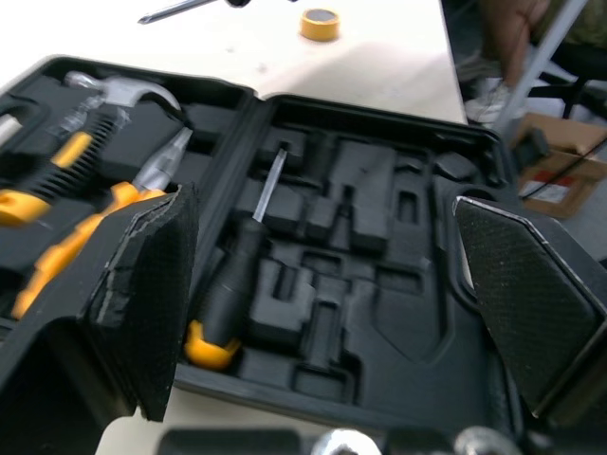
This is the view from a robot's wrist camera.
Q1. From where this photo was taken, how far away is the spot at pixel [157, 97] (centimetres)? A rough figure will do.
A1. roughly 29 centimetres

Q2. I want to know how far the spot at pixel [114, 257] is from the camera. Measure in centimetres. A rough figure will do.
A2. roughly 6 centimetres

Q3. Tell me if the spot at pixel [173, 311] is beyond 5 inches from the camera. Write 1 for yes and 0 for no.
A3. 0

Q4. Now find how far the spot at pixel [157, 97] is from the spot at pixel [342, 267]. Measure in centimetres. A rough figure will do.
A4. roughly 20 centimetres

